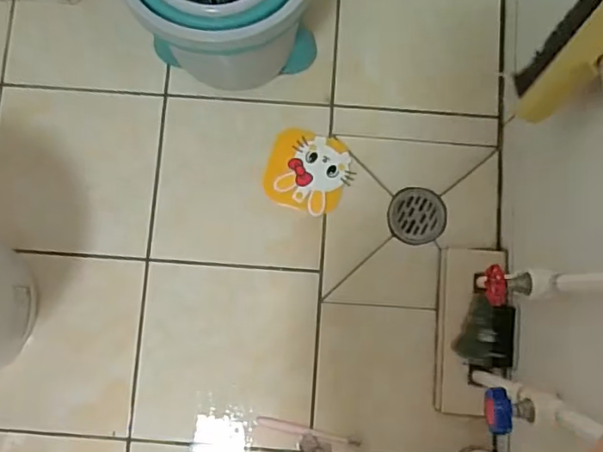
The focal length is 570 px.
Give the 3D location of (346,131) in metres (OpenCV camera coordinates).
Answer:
(0.083, -0.177, 1.064)

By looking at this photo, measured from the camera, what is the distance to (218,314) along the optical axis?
3.271 ft

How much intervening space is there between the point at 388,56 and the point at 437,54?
3.69 inches

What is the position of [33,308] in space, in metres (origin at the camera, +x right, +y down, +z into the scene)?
(-0.466, 0.143, 0.974)

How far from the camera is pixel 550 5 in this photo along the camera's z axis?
0.892 meters

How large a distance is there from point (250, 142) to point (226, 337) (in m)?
0.357

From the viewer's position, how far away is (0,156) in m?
1.049

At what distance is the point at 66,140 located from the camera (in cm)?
104.0

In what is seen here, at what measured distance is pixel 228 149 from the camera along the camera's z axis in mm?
1046

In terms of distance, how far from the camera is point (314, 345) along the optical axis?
98.6 centimetres

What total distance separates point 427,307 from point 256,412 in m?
0.350

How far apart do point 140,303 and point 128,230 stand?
0.135 m

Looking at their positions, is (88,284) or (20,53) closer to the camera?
(88,284)

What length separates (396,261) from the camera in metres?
1.019

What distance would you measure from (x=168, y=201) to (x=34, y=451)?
0.494 m

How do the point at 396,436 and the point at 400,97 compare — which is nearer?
the point at 396,436

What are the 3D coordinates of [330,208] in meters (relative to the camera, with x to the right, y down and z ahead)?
(0.053, -0.032, 1.028)

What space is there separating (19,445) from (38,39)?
0.758m

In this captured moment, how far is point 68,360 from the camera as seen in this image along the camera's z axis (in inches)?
38.30

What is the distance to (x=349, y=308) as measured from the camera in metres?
1.003

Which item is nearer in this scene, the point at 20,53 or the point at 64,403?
the point at 64,403
